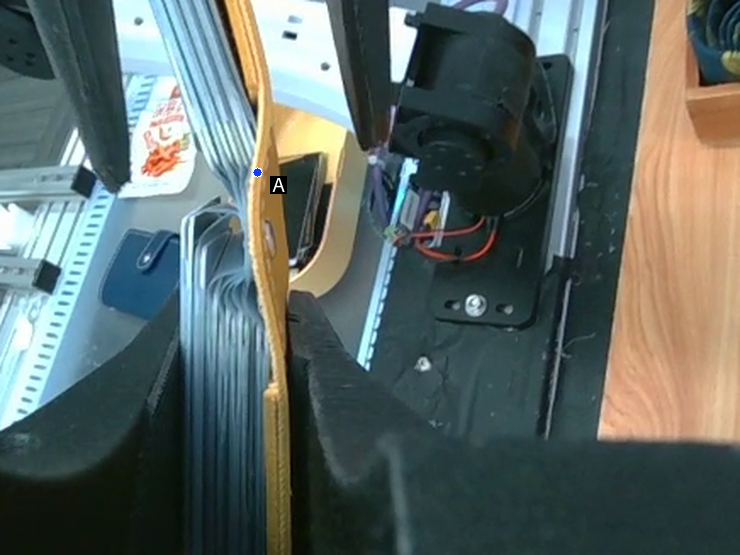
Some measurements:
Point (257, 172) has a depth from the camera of 0.11 m.
